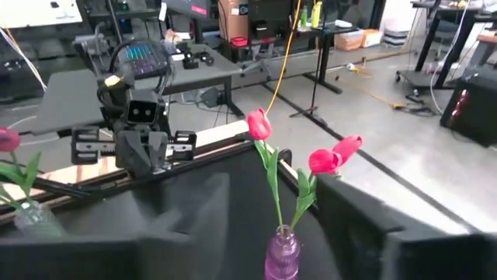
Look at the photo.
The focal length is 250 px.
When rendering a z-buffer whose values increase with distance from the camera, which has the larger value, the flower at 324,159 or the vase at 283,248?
the vase

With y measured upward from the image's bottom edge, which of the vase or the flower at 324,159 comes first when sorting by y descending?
the flower

